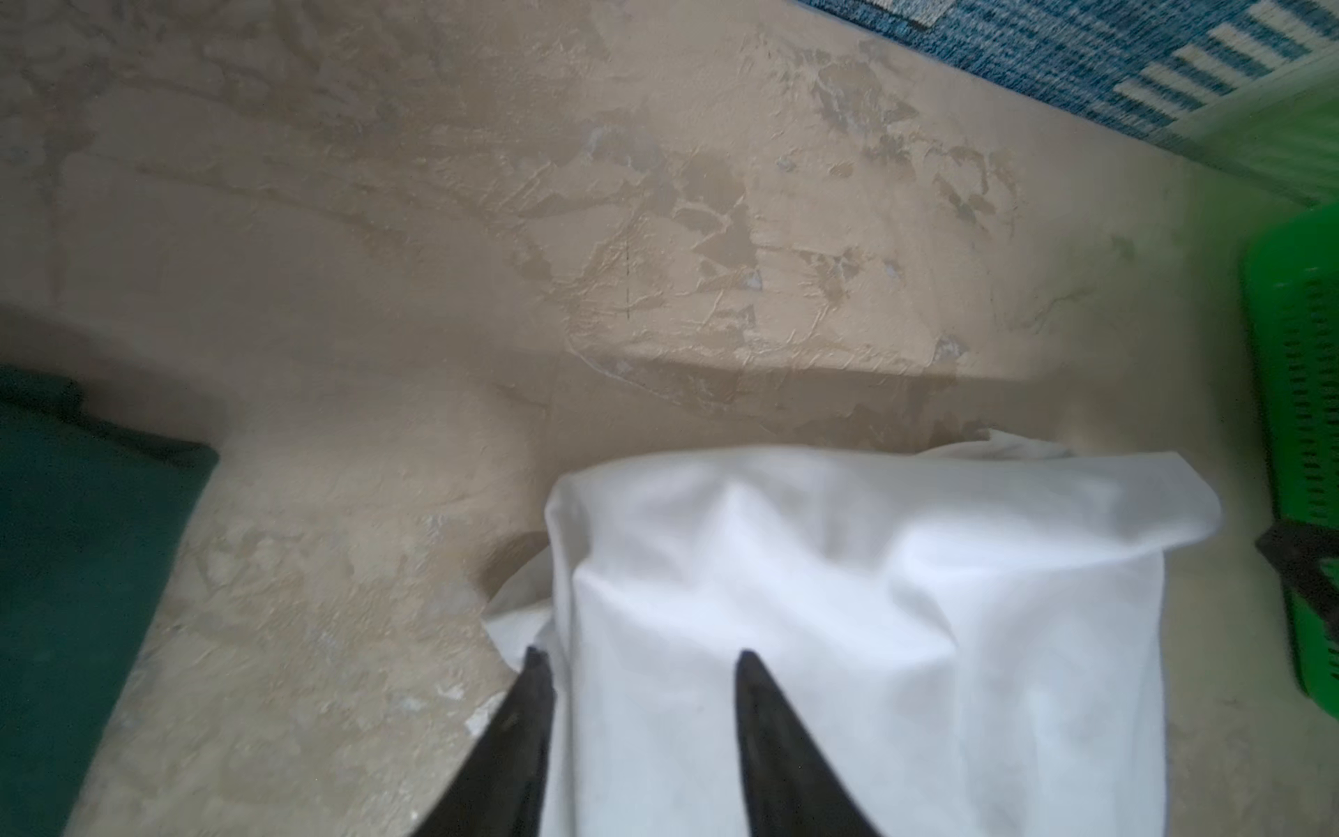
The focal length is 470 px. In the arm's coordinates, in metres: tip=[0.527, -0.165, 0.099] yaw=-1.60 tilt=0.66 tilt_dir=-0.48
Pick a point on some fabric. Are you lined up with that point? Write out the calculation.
Fabric: at (941, 594)
Spot straight below the gripper: (587, 604)
Offset right in the picture ≈ 0.132 m
Offset up in the picture ≈ -0.006 m (measured parallel to the ground, though from here the point appears above the landing spot)
Picture right, in the arm's axes = (cos(yaw), sin(yaw)) = (cos(-1.60), sin(-1.60)) = (-0.029, -1.000)
Picture up, in the arm's axes = (-sin(yaw), cos(yaw)) = (1.000, -0.029)
Move = offset right × picture right + offset up × picture up = 0.132 × (-0.029, -1.000) + (-0.006) × (1.000, -0.029) = (-0.010, -0.132) m
Target = tip + move = (0.527, -0.165) + (-0.010, -0.132) = (0.517, -0.297) m
Distance to move = √((-0.010)² + (-0.132)²) = 0.132 m
Lined up (within 0.02 m)? 0.132 ≥ 0.02, so no
